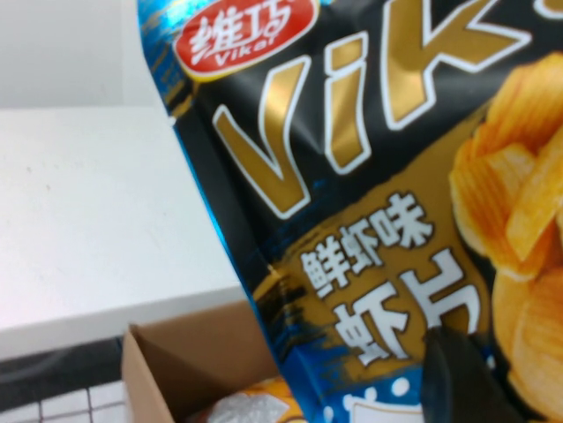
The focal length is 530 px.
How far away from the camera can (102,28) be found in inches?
30.85

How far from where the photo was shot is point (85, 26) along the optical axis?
30.28 inches

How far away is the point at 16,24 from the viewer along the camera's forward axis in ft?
2.37

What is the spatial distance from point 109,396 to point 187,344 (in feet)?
0.43

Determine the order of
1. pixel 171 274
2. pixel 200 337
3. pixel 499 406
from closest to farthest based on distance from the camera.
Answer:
pixel 499 406
pixel 200 337
pixel 171 274

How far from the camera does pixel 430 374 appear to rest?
0.11 m

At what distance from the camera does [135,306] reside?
1.658 feet

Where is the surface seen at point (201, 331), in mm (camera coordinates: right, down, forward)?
(-59, 90, 397)

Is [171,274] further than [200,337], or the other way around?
[171,274]

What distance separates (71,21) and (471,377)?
797mm

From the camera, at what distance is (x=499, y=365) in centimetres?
10.7

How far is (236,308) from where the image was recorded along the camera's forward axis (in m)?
0.41

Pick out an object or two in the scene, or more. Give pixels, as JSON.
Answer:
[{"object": "bag", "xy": [353, 221]}]

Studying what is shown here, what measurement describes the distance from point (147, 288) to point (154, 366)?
14.7 centimetres

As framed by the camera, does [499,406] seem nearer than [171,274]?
Yes

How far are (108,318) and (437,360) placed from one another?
45.0 cm

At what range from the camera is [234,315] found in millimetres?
412

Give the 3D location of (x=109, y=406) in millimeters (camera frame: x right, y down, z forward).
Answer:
(-148, 168, 462)
